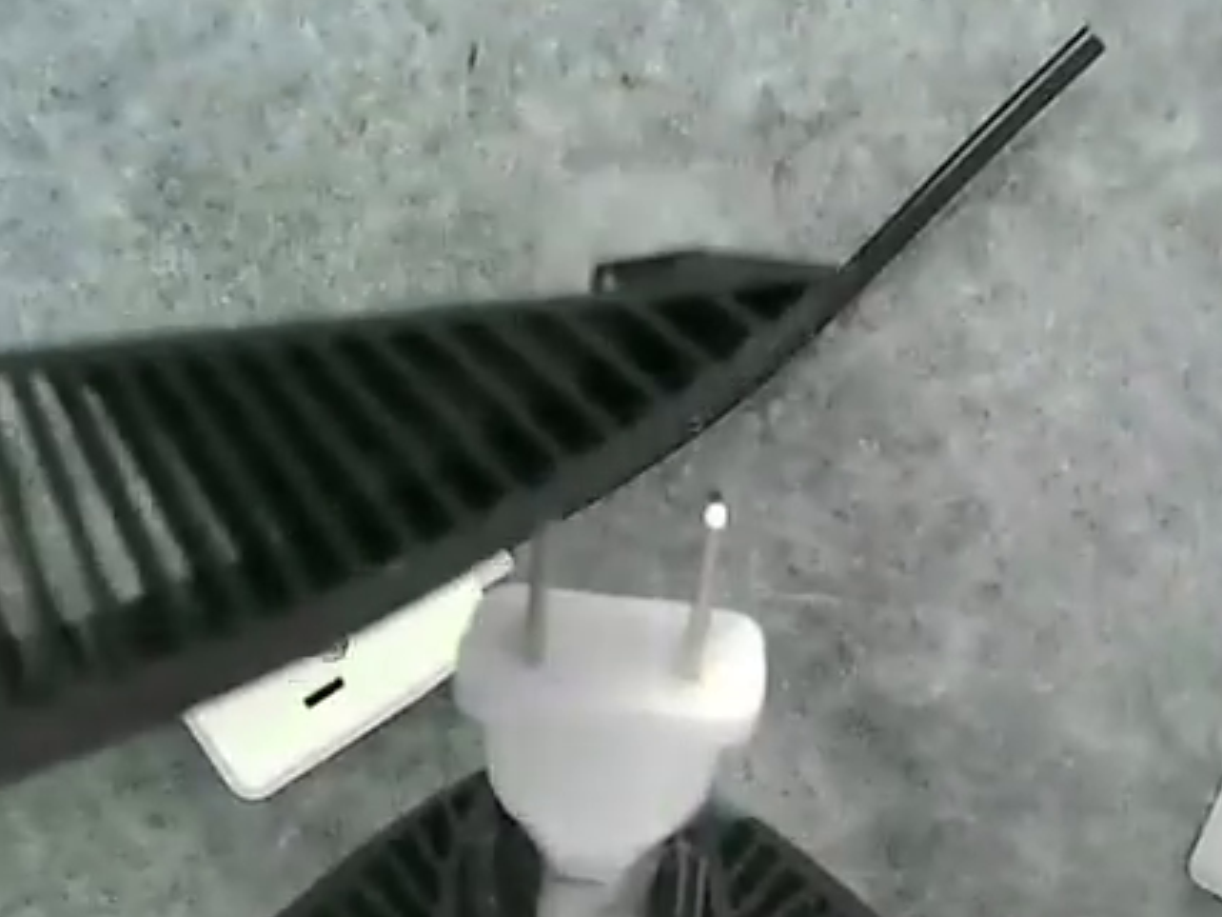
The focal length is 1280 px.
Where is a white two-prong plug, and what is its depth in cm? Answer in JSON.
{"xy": [606, 698], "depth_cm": 10.4}
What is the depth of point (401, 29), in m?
0.21
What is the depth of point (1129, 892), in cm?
24.4
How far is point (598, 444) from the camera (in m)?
0.09
